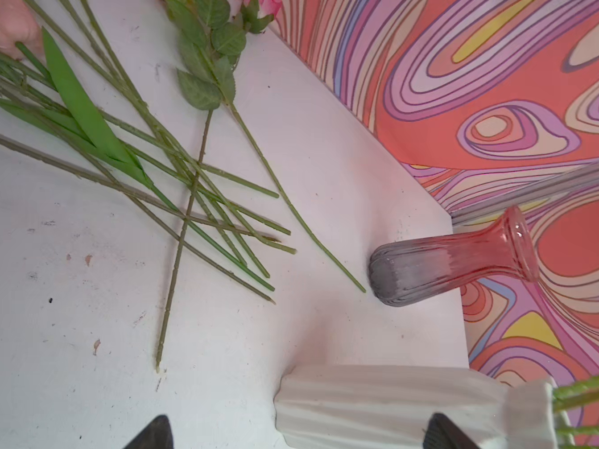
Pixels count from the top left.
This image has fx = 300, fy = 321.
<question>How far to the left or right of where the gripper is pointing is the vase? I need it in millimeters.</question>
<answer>right 187 millimeters</answer>
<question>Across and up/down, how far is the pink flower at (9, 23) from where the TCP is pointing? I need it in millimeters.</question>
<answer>left 199 millimeters; up 133 millimeters</answer>
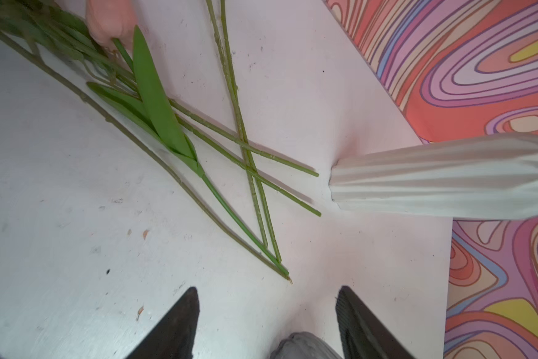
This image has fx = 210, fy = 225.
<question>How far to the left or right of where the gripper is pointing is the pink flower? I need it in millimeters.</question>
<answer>left 117 millimeters</answer>
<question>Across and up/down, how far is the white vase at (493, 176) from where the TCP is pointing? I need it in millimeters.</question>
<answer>right 203 millimeters; up 9 millimeters</answer>
